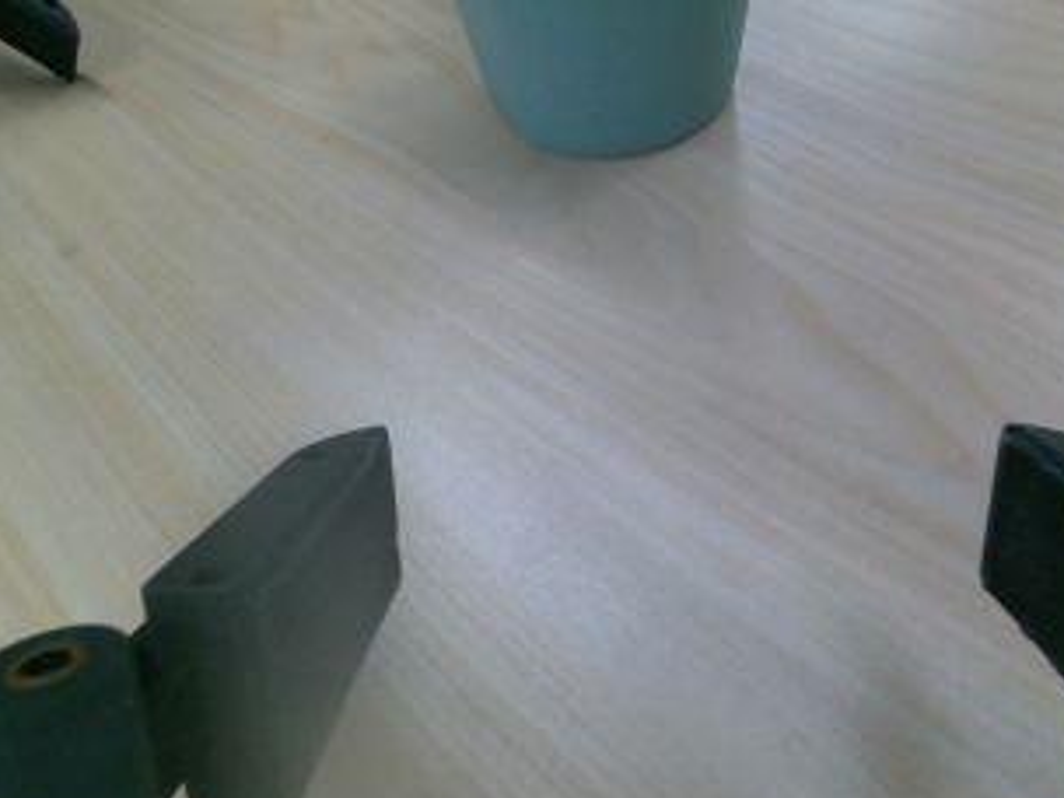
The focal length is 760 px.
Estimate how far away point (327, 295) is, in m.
0.181
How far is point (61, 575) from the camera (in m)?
0.143
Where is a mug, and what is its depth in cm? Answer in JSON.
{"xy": [607, 68], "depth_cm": 17.8}
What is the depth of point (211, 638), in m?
0.063
